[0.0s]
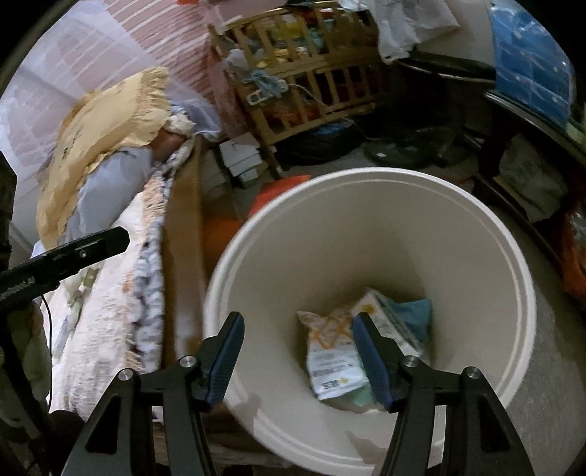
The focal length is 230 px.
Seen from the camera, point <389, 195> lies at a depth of 22.3 centimetres.
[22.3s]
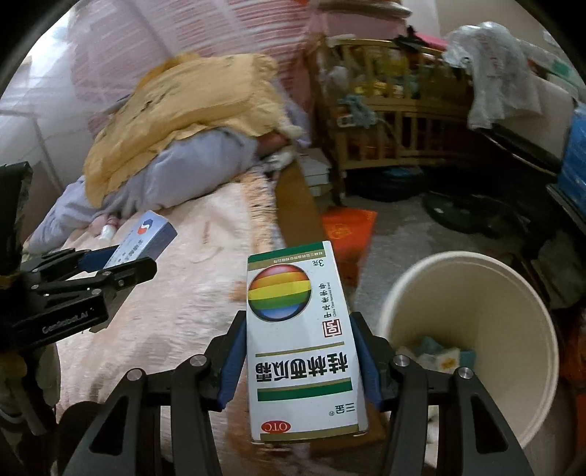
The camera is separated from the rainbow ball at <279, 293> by 11.4 centimetres.
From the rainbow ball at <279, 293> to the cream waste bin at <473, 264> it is 27.3 centimetres.
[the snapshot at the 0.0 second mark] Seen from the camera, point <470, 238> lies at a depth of 17.2 centimetres.
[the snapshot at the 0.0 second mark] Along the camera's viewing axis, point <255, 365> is 17.3 centimetres out.
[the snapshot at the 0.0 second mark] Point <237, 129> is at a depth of 125.5 centimetres.
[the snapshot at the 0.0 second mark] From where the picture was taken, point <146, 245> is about 25.2 centimetres away.
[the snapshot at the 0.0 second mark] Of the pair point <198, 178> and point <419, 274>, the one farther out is point <198, 178>.
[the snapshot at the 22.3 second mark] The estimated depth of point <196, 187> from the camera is 43.1 centimetres.
